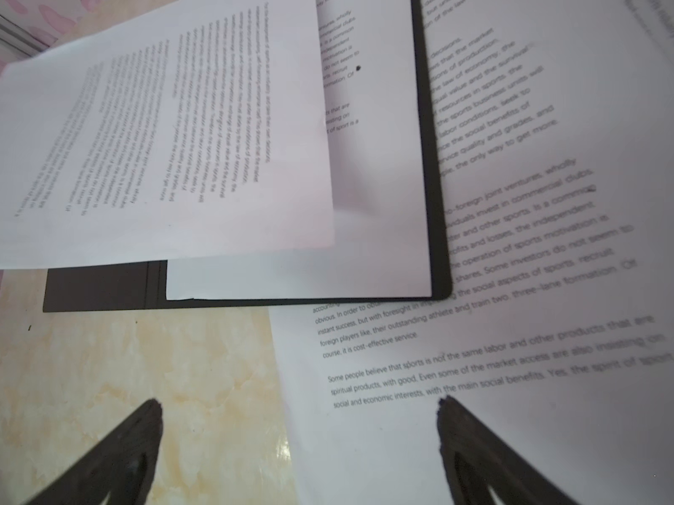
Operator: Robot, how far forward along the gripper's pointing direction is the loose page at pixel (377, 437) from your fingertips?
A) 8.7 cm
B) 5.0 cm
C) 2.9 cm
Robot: C) 2.9 cm
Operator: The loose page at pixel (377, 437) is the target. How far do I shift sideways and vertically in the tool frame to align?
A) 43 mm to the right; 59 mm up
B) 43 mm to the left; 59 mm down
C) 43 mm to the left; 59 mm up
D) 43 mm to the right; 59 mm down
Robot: D) 43 mm to the right; 59 mm down
